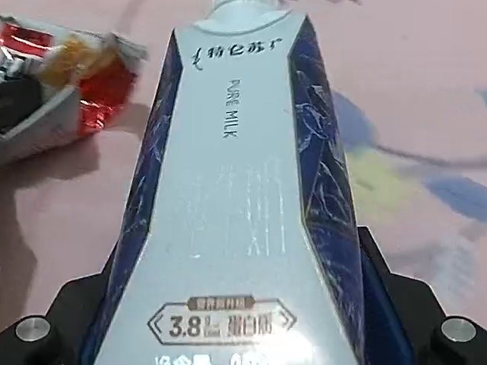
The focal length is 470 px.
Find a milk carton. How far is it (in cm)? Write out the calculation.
Pixel: (237, 190)
Edges: (130, 192), (358, 241)
Size in pixels = √((358 - 130)² + (241 - 192)²) = 233 px
Physical size ≈ 4.7 cm
Distance from the camera = focal length × physical size / size in pixels = 470 × 4.7 / 233 = 9.5 cm
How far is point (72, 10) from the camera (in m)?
0.26
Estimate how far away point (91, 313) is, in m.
0.08
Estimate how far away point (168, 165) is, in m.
0.10
